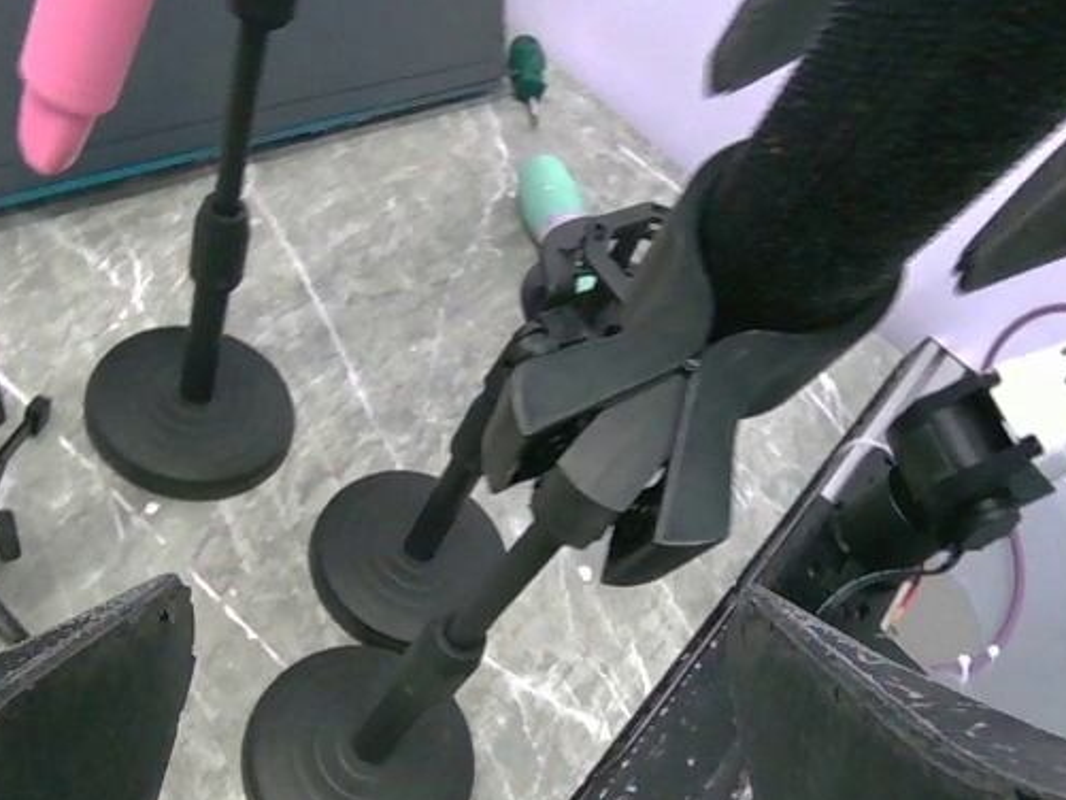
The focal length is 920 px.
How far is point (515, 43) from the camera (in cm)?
79.6
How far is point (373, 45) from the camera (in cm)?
65.7
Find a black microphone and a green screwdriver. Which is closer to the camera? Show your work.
Black microphone: at (952, 62), depth ≈ 12.5 cm
Green screwdriver: at (526, 50), depth ≈ 79.2 cm
Compare the depths: 12.5 < 79.2
Answer: black microphone
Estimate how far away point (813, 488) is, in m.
0.662
